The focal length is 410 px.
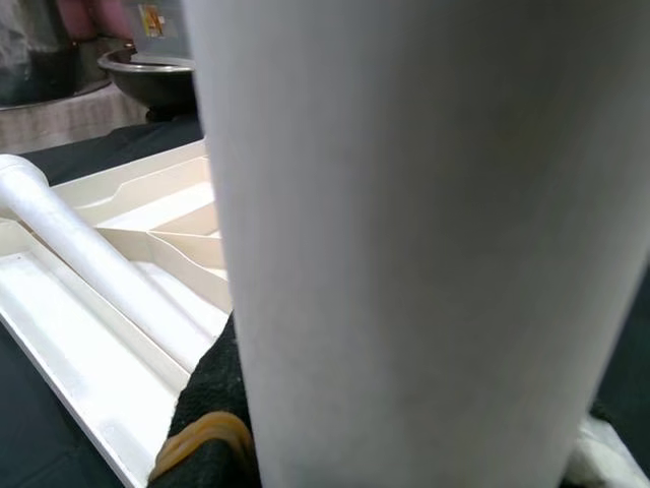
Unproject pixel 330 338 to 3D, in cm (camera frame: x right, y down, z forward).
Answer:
(0.1, 1.4, 5.6)

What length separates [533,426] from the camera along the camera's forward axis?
0.197 feet

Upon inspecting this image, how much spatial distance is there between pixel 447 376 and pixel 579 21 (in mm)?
45

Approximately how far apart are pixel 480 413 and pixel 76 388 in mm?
222

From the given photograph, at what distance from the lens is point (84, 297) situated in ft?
0.819

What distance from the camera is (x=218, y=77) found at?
5.3 centimetres

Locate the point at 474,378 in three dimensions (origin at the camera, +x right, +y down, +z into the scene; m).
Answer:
(0.020, 0.019, 0.055)

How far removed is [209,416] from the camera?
65 mm

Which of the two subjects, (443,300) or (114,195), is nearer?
(443,300)

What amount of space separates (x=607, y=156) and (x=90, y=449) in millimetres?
233

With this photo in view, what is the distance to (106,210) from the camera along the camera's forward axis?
0.342 metres

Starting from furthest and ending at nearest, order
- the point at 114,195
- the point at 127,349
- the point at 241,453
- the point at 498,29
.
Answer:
the point at 114,195 → the point at 127,349 → the point at 241,453 → the point at 498,29

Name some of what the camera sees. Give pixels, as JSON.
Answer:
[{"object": "upturned tabletop", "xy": [112, 254]}]

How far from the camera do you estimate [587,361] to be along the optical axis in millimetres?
60

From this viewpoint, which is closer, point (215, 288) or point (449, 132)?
point (449, 132)

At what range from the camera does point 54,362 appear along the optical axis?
223 millimetres

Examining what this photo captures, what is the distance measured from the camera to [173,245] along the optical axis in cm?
26.7

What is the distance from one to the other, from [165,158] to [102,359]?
0.215 m
